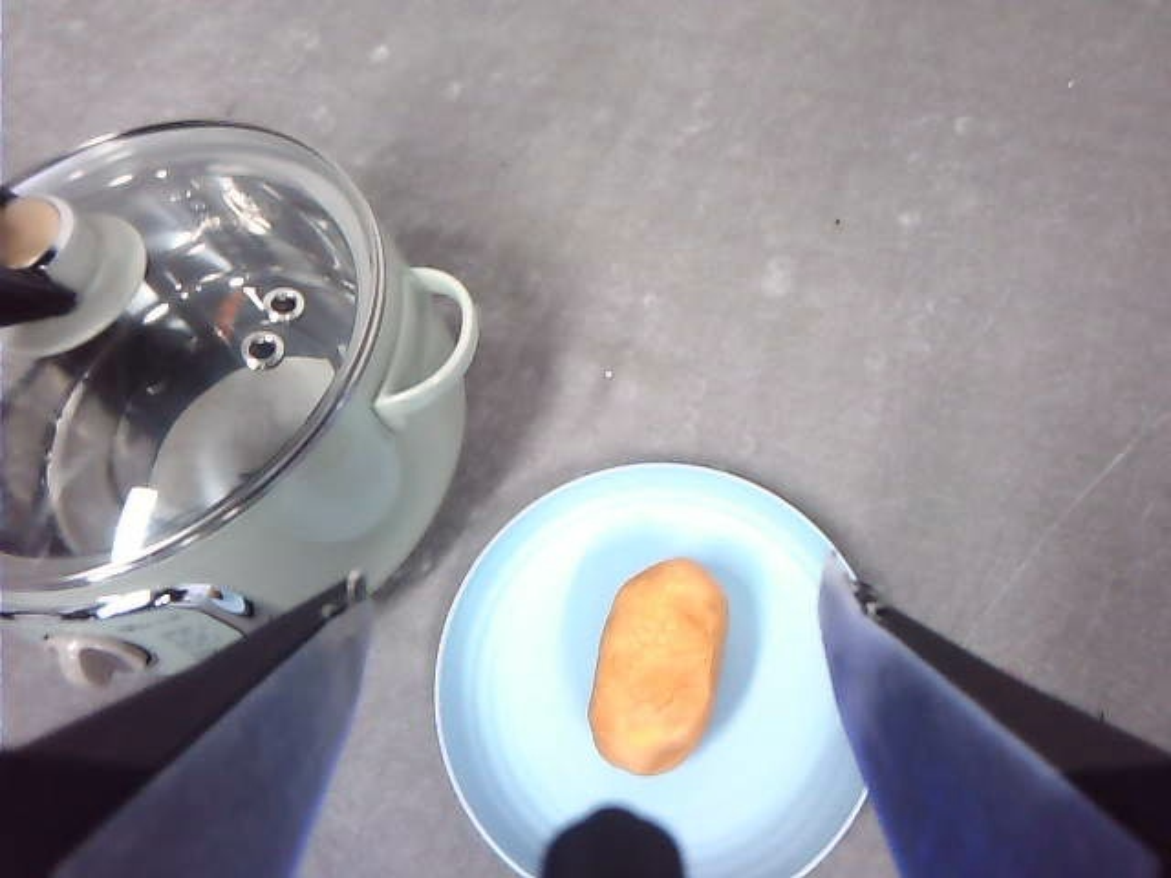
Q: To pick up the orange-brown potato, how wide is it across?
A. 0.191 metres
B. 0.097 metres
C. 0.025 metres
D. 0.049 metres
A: D. 0.049 metres
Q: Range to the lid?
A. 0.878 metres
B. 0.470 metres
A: B. 0.470 metres
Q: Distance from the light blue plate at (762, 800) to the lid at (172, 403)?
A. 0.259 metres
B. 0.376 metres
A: B. 0.376 metres
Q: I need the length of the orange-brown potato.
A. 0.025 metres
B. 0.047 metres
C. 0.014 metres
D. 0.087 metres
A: D. 0.087 metres
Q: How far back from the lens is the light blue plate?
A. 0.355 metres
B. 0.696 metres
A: A. 0.355 metres
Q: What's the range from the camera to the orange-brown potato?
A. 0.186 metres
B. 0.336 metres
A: B. 0.336 metres
